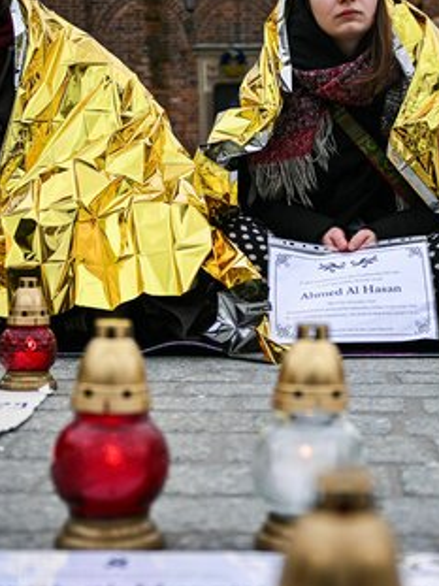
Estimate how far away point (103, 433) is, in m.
1.679
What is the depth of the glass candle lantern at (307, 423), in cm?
163.3
